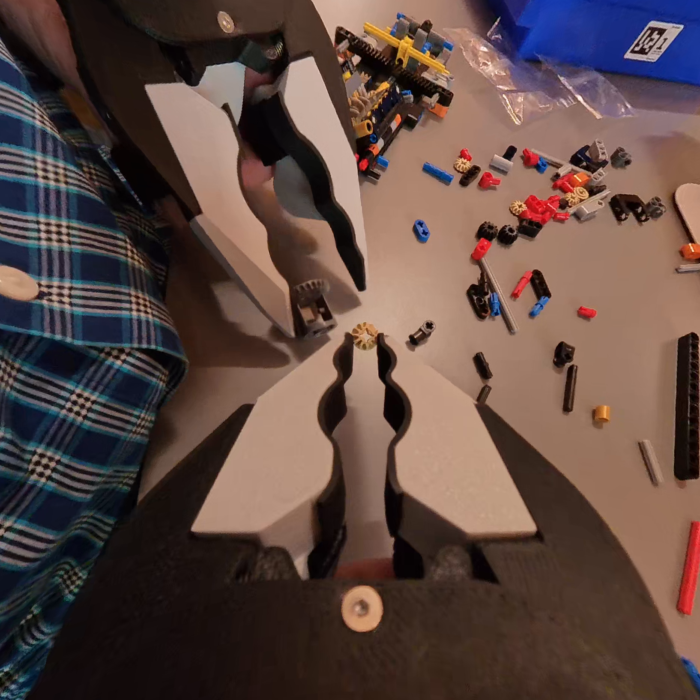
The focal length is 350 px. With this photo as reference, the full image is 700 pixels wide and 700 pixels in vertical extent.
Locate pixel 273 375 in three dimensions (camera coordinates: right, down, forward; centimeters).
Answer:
(-3.8, 1.4, 17.8)

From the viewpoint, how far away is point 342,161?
170 mm

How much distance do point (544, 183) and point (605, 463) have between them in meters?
0.219

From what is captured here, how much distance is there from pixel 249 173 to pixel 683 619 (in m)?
0.310

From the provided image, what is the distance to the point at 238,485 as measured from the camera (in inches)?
2.80

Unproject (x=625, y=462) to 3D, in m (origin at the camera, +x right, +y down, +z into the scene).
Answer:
(0.155, 0.064, 0.182)

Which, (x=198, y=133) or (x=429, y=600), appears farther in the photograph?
(x=198, y=133)

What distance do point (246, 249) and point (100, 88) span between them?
61 mm

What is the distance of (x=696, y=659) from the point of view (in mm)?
143

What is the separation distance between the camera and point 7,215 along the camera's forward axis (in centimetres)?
10.3

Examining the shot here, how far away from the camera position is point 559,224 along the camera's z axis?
0.260 meters

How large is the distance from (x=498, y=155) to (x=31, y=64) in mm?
285

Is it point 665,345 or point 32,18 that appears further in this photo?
point 665,345

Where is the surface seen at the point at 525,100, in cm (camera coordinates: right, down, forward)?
(15.7, -21.9, 31.2)

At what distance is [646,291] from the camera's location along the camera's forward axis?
0.242m

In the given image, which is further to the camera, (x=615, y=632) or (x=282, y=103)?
(x=282, y=103)

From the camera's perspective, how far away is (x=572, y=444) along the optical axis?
7.20 inches

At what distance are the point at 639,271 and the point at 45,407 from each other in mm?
344

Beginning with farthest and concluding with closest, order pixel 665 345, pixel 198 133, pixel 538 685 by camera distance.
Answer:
pixel 665 345 → pixel 198 133 → pixel 538 685

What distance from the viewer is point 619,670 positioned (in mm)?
40

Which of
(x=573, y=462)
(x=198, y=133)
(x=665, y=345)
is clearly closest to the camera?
(x=198, y=133)

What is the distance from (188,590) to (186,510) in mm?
16

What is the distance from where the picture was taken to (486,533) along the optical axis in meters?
0.060
